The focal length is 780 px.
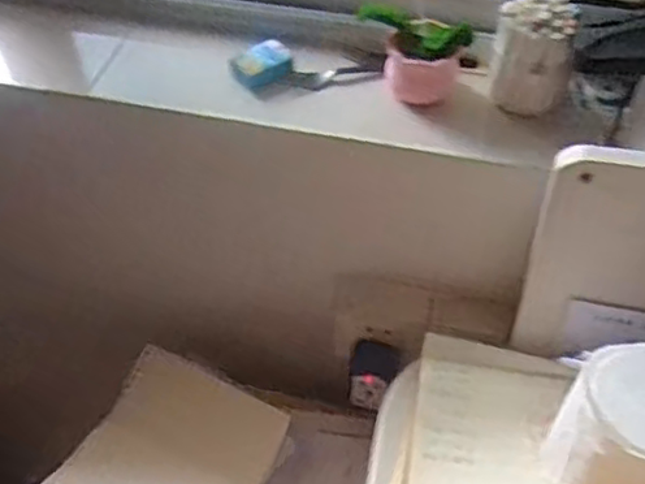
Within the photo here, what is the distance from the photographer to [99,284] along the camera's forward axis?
0.756 meters

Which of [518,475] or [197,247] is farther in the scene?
[197,247]

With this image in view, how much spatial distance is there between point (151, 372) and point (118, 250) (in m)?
0.130

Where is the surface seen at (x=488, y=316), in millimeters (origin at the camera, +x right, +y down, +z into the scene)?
(145, 66, 680)

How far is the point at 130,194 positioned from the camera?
0.738m

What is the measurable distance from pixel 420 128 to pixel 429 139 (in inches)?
0.56

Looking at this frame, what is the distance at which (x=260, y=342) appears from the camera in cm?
79.7

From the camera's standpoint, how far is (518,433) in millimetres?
603

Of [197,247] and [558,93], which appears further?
[197,247]

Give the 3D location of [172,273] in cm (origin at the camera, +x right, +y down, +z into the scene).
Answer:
(-14.9, 3.2, 78.0)

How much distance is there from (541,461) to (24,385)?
0.487 m

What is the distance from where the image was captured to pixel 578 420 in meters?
0.510

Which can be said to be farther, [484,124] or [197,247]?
[197,247]

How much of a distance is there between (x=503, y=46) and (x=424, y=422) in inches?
11.52

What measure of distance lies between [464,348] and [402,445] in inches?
3.71

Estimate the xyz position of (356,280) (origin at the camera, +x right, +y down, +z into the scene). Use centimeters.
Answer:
(3.4, 3.8, 76.4)

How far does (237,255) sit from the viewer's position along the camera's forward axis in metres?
0.787

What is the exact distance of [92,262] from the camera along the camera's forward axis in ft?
2.464

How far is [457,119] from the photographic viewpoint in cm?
64.6

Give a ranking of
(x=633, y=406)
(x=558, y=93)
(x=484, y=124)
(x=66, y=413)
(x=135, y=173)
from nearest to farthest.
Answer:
(x=633, y=406) < (x=558, y=93) < (x=484, y=124) < (x=135, y=173) < (x=66, y=413)

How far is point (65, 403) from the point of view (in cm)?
81.3

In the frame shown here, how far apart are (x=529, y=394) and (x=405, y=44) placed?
29.1 centimetres

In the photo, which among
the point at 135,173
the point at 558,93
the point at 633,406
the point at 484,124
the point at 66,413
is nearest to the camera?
the point at 633,406
